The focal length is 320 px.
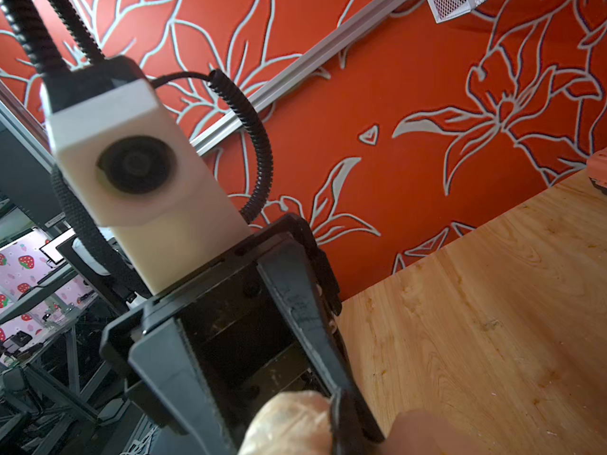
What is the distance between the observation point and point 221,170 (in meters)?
0.683

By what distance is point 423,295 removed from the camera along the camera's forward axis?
1.864 feet

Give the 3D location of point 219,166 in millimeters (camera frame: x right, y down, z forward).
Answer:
(-172, -118, 681)

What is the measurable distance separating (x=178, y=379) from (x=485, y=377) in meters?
0.399

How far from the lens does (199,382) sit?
12.4cm

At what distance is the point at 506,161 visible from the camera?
621mm

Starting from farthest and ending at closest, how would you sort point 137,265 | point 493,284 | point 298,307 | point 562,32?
1. point 562,32
2. point 493,284
3. point 137,265
4. point 298,307

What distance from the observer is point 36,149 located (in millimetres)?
690

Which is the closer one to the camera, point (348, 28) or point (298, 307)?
point (298, 307)

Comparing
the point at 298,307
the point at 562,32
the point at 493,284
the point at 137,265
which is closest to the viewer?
the point at 298,307

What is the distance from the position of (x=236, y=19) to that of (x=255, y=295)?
1.875 feet

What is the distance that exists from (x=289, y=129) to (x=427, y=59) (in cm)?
28.3

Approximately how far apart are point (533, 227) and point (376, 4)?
44.7cm

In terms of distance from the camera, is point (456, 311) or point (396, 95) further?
point (396, 95)

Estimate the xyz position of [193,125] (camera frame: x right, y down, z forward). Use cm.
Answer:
(-21.6, -19.0, 65.7)

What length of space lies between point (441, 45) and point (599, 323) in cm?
47.4

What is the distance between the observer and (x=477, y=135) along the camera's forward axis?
60.8 centimetres

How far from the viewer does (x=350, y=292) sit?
774 mm

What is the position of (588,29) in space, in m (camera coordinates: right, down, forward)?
(0.505, -0.327, 0.521)

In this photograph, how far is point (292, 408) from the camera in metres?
0.087

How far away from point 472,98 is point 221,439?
0.661m

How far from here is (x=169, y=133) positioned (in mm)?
138
